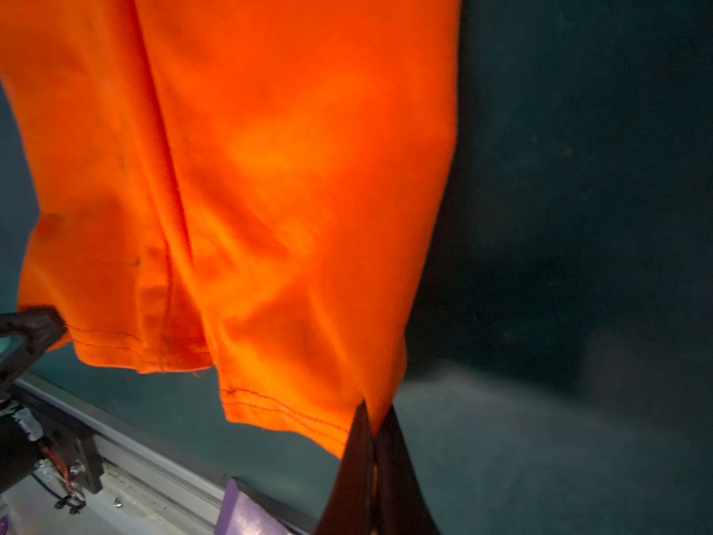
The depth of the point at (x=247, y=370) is 13 centimetres.
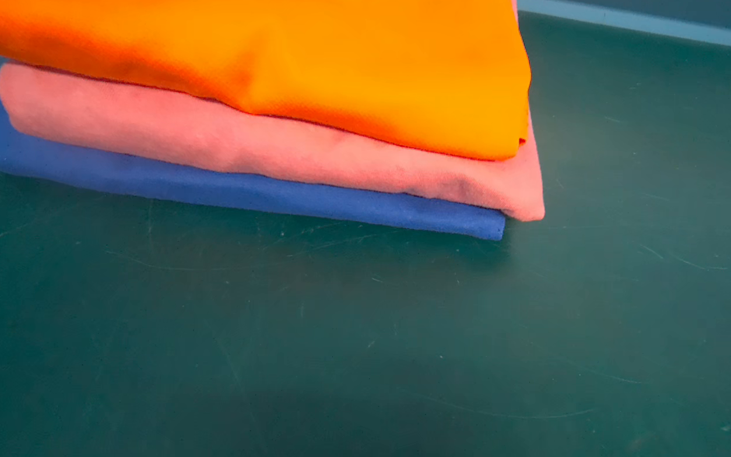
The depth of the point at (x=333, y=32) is 16 centimetres.
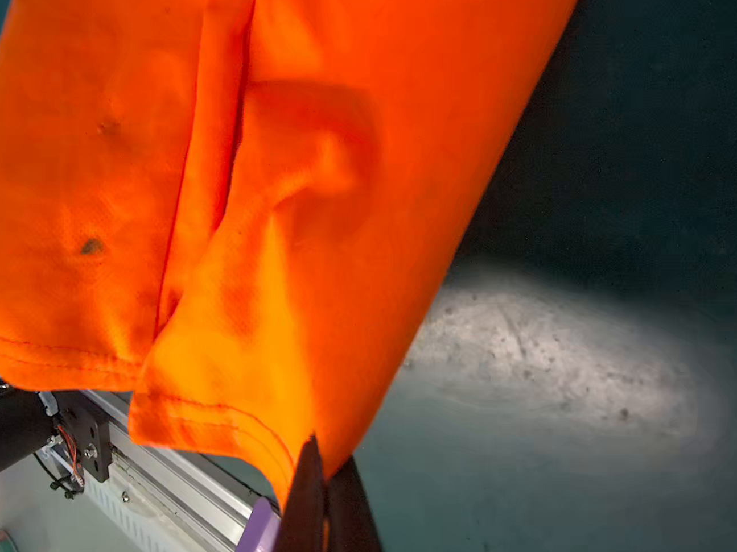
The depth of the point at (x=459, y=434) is 18 centimetres.
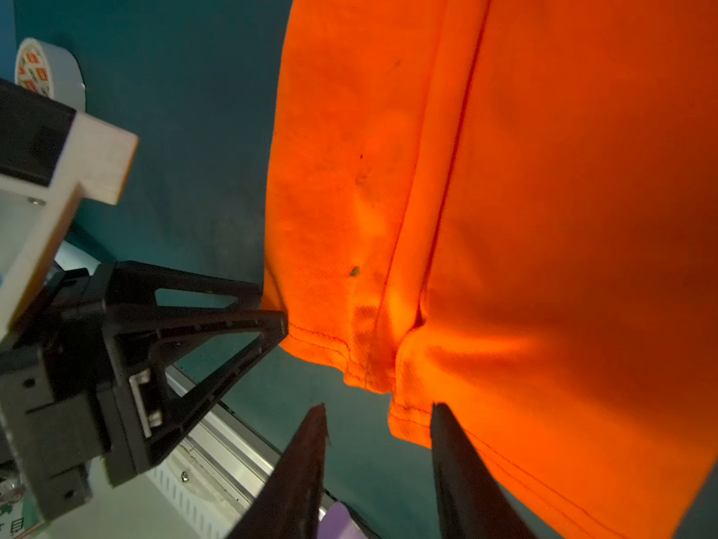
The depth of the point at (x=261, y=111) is 19 centimetres.
